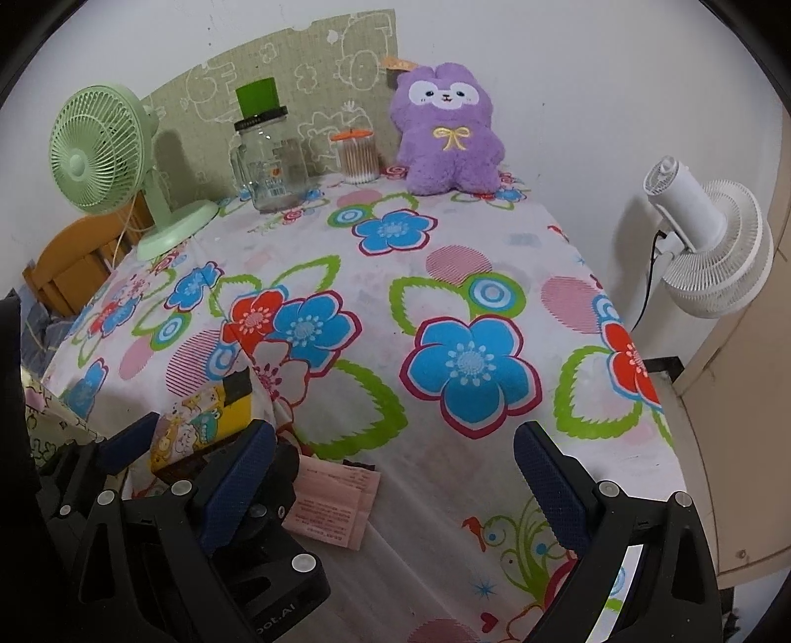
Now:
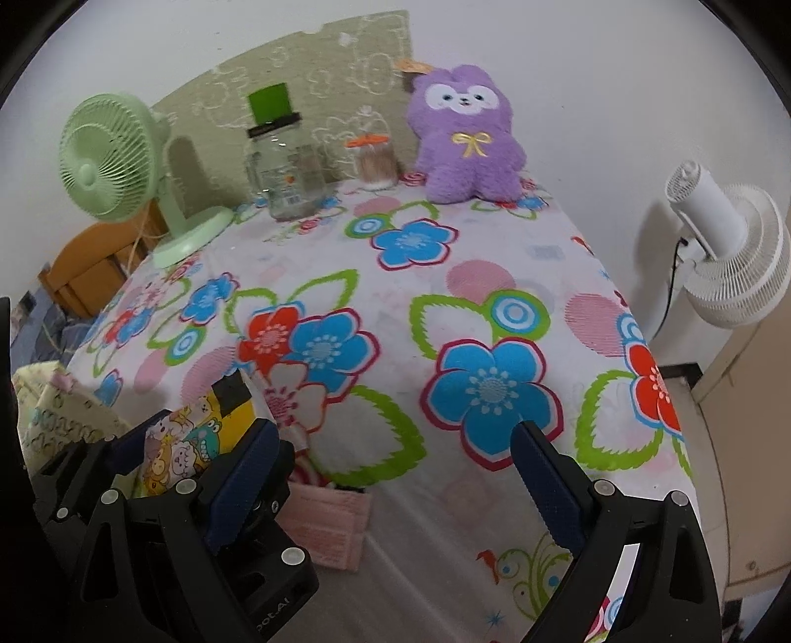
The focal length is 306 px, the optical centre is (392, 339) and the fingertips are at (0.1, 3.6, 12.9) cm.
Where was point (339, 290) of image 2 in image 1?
[322, 274]
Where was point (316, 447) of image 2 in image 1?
[299, 419]
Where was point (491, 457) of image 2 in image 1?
[471, 425]
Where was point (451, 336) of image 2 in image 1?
[430, 314]
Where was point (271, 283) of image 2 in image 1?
[255, 270]
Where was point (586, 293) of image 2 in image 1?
[562, 276]
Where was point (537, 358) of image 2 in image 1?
[514, 334]
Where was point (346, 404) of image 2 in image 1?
[328, 378]
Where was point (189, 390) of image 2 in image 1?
[174, 373]
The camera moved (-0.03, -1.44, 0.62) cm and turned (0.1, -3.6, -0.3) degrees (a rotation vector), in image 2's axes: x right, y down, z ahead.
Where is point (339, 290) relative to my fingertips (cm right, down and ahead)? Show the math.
Match in image 1: (322, 274)
Lens distortion: too large to triangulate
Estimated depth ≈ 24.5 cm
Right of the camera = (x - centre x) · depth / focal length = (339 - 392) · 24.5 / 306 = -4.2 cm
Down from the camera = (y - centre y) · depth / focal length = (290 - 339) · 24.5 / 306 = -3.9 cm
Offset = (right, down, depth) - fingertips = (-4.2, -3.9, 24.5) - (0.1, 3.6, 12.9) = (-4.3, -7.5, 11.6) cm
Between the fingers? no
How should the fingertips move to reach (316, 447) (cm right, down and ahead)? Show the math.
Match in image 1: (299, 419)
Lens distortion: too large to triangulate
Estimated depth ≈ 15.5 cm
Right of the camera ≈ -4.1 cm
Down from the camera ≈ 5.9 cm
Offset = (right, down, depth) - fingertips = (-4.1, 5.9, 15.5) - (0.1, 3.6, 12.9) = (-4.2, 2.3, 2.6) cm
Between the fingers? no
